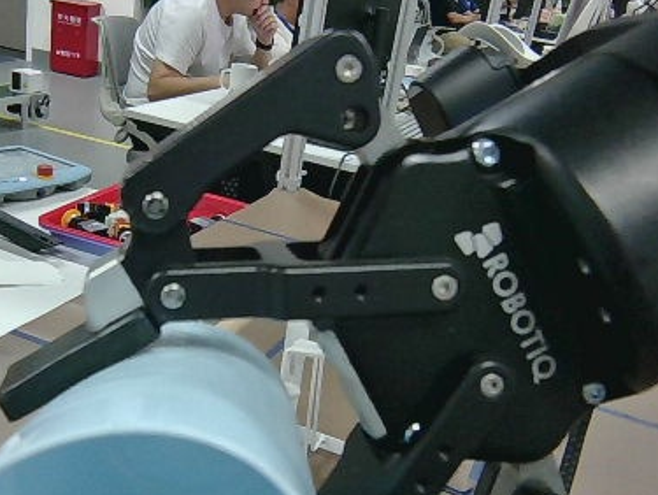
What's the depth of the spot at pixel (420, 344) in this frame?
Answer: 18.5 centimeters from the camera.
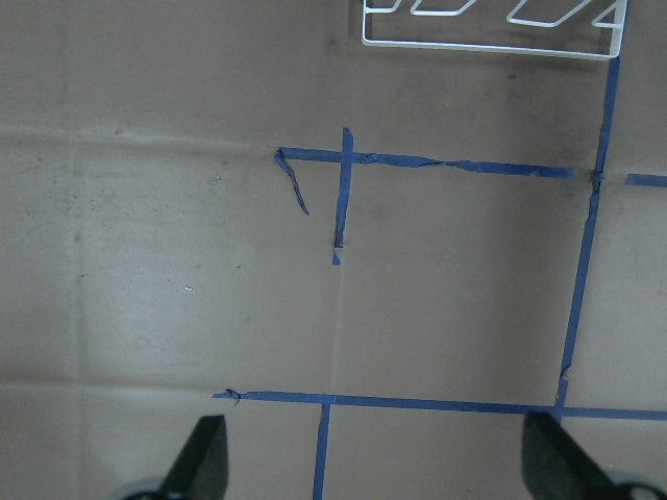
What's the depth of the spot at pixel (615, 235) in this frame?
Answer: 46.9 centimeters from the camera.
